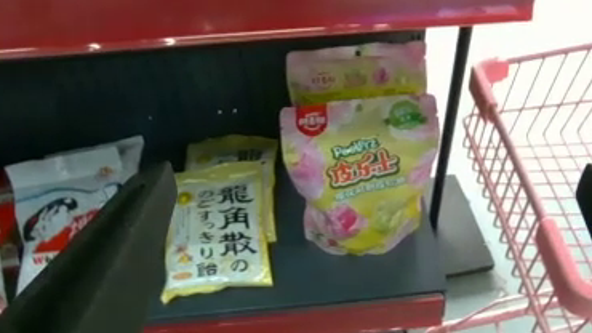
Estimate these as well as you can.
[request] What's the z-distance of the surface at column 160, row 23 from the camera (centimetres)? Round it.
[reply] Estimated at 32 centimetres.
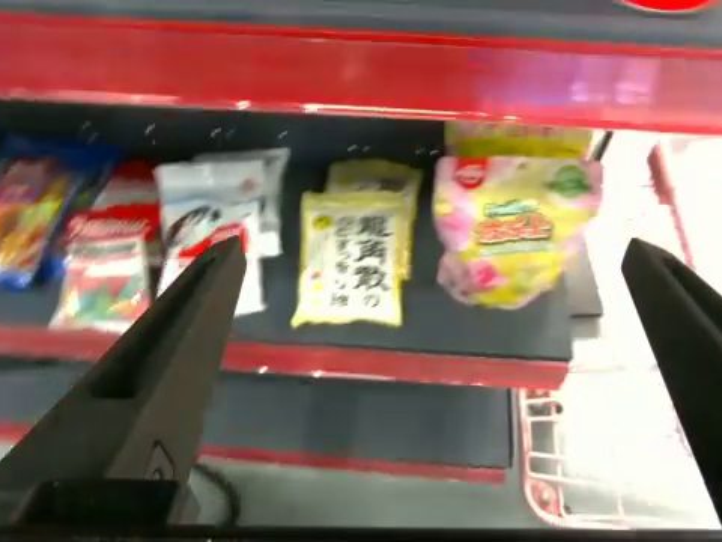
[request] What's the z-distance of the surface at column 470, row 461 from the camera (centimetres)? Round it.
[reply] Estimated at 89 centimetres.
